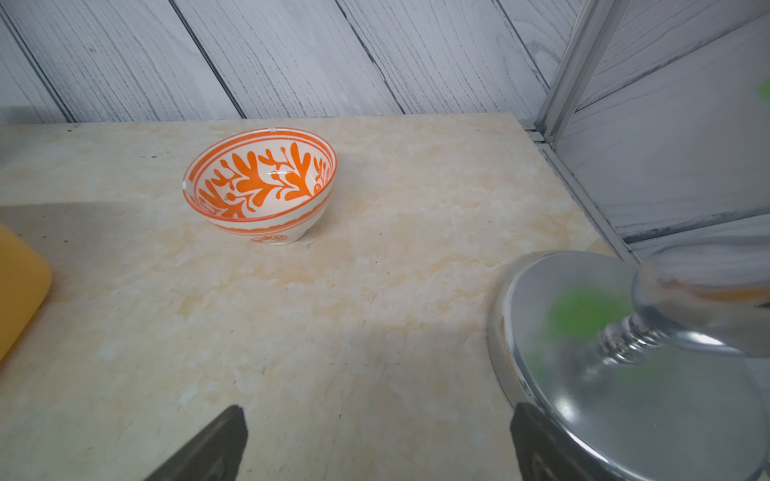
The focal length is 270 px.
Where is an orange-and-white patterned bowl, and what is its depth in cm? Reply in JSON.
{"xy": [258, 182], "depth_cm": 25.1}
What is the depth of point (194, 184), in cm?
20.2
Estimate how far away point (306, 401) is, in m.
0.166
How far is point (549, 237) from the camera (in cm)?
24.9
